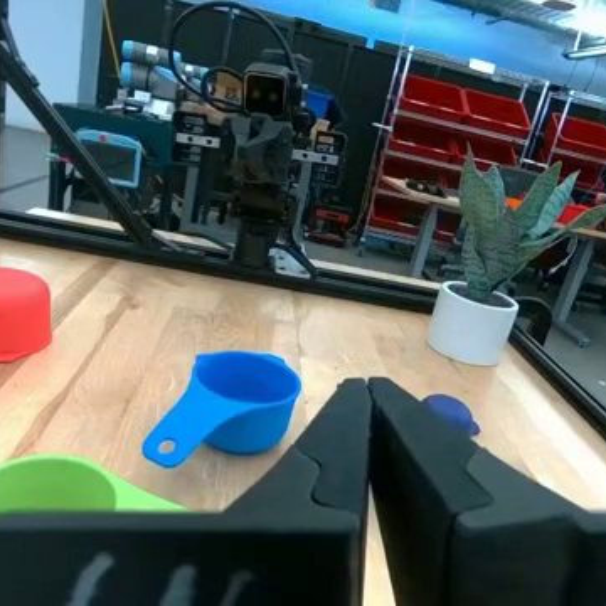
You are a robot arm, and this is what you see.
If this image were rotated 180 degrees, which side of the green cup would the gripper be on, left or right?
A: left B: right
A: left

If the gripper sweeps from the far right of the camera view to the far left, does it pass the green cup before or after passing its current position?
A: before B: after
B: after

